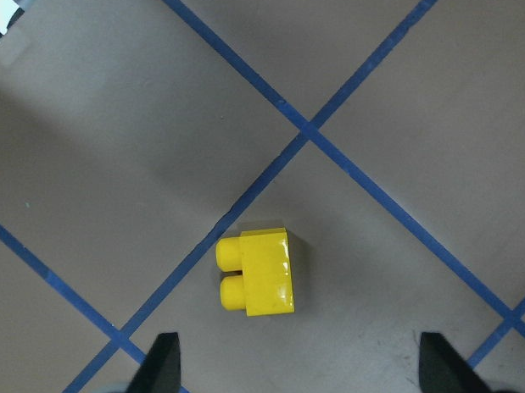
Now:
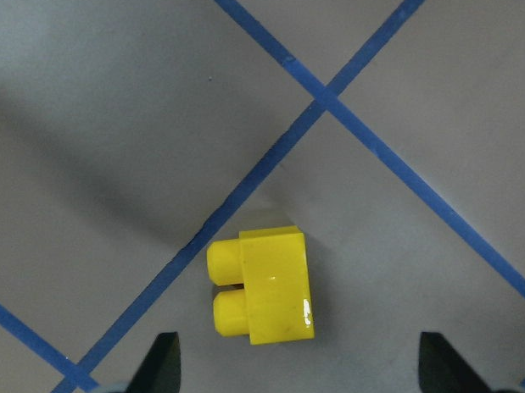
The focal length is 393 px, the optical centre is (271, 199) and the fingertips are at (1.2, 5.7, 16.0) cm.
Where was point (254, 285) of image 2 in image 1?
[250, 272]
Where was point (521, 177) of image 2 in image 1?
[466, 191]
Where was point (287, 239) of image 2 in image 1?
[275, 238]
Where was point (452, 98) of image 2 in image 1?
[409, 130]
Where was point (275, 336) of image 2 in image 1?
[264, 310]
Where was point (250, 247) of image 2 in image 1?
[247, 243]
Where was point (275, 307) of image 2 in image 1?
[265, 289]
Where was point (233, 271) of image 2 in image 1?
[235, 261]
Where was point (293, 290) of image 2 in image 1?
[279, 276]
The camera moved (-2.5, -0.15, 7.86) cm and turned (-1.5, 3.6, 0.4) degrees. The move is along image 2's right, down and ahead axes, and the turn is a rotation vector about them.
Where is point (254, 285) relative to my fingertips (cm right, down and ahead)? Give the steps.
Same point in image 1: (250, 272)
Lens distortion: small
Without the rotation = (250, 272) rotated by (1.5, -3.6, -0.4) degrees = (226, 262)
Disparity in x = 226 − 254 = -28 px
Pixels from centre = 226 − 271 = -45 px
Depth = (focal length × move right − pixels from centre × move ahead) ÷ disparity = (393 × (-2.5) − (-45) × 7.86) ÷ (-28) = (-982.5 − (-353.7)) ÷ (-28) = -628.8 ÷ (-28) = 22.5 cm
Right of the camera = (x − centre x) × depth ÷ focal length = (254 − 271) × 22.5 ÷ 393 = -1.0 cm
Down from the camera = (y − centre y) × depth ÷ focal length = (285 − 199) × 22.5 ÷ 393 = 4.9 cm
From the fingertips = (right, down, depth) − fingertips = (-1.0, 4.9, 22.5) − (1.2, 5.7, 16.0) = (-2.2, -0.8, 6.5) cm
Between the fingers? no
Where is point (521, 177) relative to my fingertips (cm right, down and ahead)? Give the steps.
Same point in image 1: (466, 191)
Lens distortion: small
Without the rotation = (466, 191) rotated by (1.5, -3.6, -0.4) degrees = (436, 180)
Disparity in x = 436 − 521 = -85 px
Pixels from centre = 436 − 271 = 165 px
Depth = (focal length × move right − pixels from centre × move ahead) ÷ disparity = (393 × (-2.5) − 165 × 7.86) ÷ (-85) = (-982.5 − 1296.9) ÷ (-85) = -2279.4 ÷ (-85) = 26.8 cm
Right of the camera = (x − centre x) × depth ÷ focal length = (521 − 271) × 26.8 ÷ 393 = 17.0 cm
Down from the camera = (y − centre y) × depth ÷ focal length = (177 − 199) × 26.8 ÷ 393 = -1.5 cm
From the fingertips = (right, down, depth) − fingertips = (17.0, -1.5, 26.8) − (1.2, 5.7, 16.0) = (15.8, -7.2, 10.8) cm
Between the fingers? no
